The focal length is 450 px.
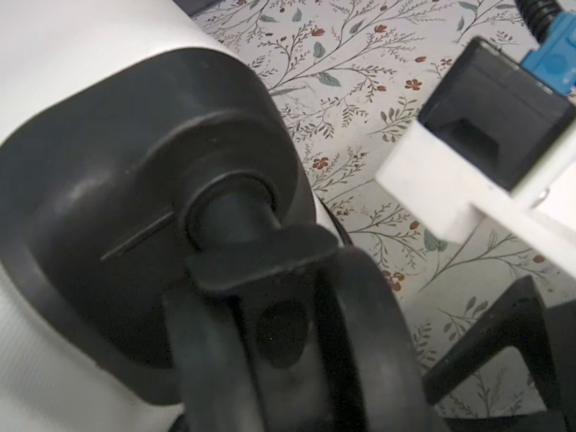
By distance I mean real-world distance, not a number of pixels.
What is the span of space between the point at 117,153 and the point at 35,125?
0.075 ft

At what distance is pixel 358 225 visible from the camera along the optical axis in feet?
1.18

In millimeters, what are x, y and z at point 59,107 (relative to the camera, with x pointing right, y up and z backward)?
(-53, 24, -105)

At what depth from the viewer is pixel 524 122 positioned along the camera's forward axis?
0.331 feet

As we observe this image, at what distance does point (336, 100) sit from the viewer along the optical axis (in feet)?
1.48

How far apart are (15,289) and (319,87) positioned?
401 mm

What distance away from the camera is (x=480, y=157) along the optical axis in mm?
108

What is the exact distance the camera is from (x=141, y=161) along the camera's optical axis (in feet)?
0.32

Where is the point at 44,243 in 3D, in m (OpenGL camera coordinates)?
(-0.050, -0.005, -0.097)

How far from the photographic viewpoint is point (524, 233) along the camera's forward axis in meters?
0.11

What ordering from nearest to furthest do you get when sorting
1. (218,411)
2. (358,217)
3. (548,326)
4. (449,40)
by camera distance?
(218,411) < (548,326) < (358,217) < (449,40)

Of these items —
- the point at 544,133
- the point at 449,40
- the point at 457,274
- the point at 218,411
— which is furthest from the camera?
the point at 449,40

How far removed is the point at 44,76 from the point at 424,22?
458 millimetres

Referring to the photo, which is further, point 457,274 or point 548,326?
point 457,274

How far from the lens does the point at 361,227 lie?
357 mm

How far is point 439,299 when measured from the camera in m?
0.31

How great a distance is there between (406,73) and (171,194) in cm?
40.3

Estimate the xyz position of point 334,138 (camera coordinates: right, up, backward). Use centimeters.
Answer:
(4.4, 7.0, -42.1)

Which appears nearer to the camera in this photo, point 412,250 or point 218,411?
point 218,411

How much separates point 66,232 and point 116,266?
0.01 meters

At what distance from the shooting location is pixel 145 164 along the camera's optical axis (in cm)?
9.6

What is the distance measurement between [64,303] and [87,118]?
38 millimetres

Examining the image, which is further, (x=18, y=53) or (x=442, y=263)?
(x=442, y=263)
